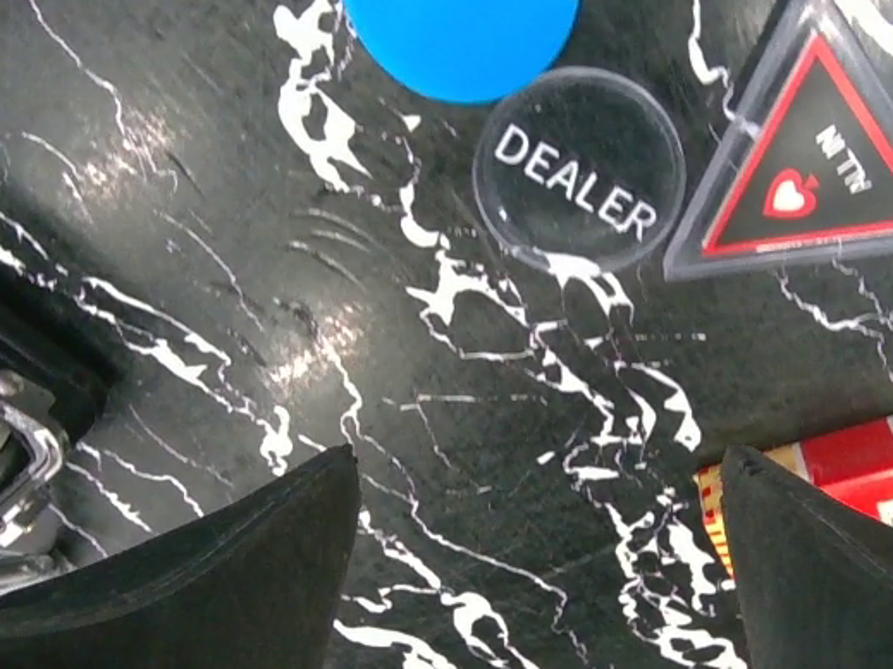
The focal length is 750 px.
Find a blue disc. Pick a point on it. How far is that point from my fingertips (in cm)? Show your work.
Where the fingertips would meet: at (507, 457), depth ≈ 14.9 cm
Blue disc: at (461, 12), depth ≈ 15.6 cm
Ahead = object depth - fingertip depth = 15.6 - 14.9 = 0.7 cm
Right of the fingertips ≈ -1.0 cm
Down from the fingertips ≈ -9.2 cm
Straight-line distance = sqrt(ahead^2 + right^2 + down^2) = sqrt(0.7^2 + (-1.0)^2 + (-9.2)^2) = 9.3 cm
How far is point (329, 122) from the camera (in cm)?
17.6
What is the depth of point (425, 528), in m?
0.258
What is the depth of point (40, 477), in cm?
20.6
